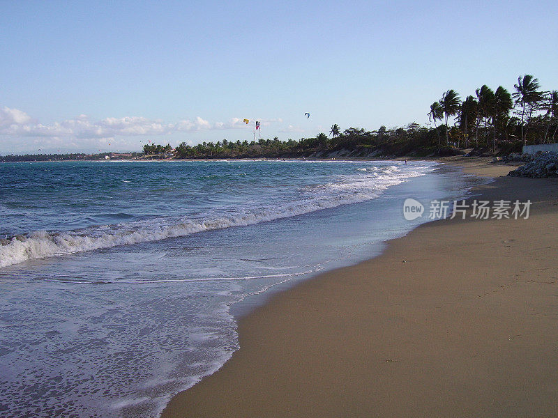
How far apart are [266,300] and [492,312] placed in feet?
7.23

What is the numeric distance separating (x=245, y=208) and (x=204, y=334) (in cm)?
1043

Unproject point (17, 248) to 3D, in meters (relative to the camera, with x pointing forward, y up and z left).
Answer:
(7.12, -0.68, 4.53)

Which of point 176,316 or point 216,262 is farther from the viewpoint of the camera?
point 216,262

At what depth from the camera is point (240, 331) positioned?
3.64m

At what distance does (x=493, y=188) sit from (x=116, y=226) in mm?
14444

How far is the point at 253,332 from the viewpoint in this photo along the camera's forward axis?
3609 mm

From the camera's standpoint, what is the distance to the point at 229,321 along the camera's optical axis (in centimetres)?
389

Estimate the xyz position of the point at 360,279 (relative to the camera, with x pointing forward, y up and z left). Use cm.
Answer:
(514, -89, -103)

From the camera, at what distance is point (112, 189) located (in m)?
25.6

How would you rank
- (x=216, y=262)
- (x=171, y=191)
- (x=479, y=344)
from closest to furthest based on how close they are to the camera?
(x=479, y=344) → (x=216, y=262) → (x=171, y=191)

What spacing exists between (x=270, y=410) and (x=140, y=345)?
1445mm

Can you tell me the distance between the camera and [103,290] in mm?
5020

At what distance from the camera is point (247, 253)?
7.07 m

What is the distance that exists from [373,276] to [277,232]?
4307 millimetres

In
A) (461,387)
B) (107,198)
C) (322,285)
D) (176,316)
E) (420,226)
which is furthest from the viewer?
(107,198)

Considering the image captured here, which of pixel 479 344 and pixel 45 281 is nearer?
pixel 479 344

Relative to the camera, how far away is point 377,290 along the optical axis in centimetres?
462

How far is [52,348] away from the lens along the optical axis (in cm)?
337

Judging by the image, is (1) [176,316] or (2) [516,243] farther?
(2) [516,243]

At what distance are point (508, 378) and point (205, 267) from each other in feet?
14.3

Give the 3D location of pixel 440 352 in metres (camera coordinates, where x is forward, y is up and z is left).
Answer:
(3.02, -1.05, -1.19)

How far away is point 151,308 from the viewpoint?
4285 millimetres
